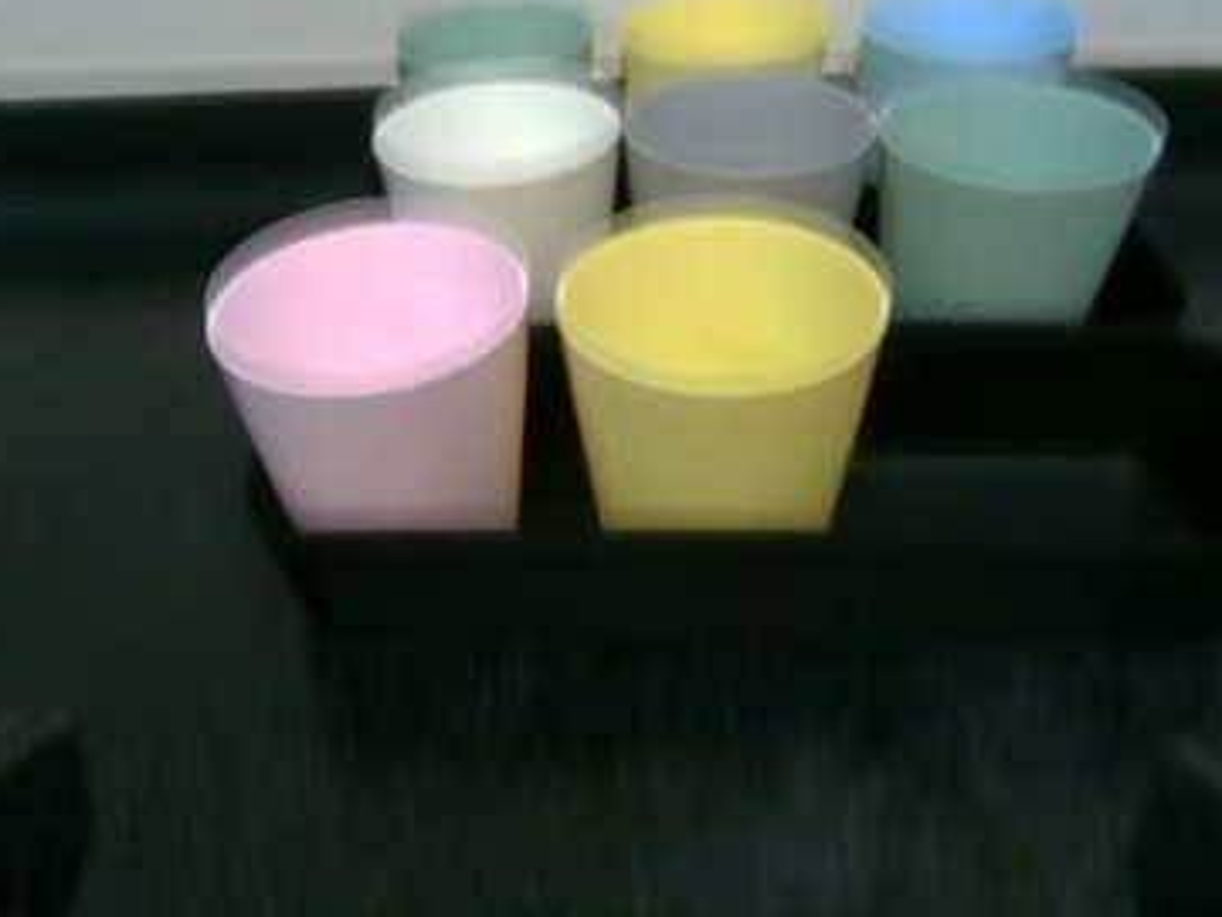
- Which side edge of the image is the green cup at (1020, 157) not nearer to than the yellow cup at (717, 307), left or right?
- Left
- In an unmirrored copy of the camera image, which side of the pink cup at (361, 300) would the yellow cup at (717, 307) appear on: right or left?
- Right
- If the pink cup at (361, 300) were mistakenly moved to exactly where the green cup at (1020, 157) is, would it shift to the right or left?
- Right
- Splitting the image down the middle, would the right piece hold less or more of the black tray at (1087, 500) than the left piece?
- More
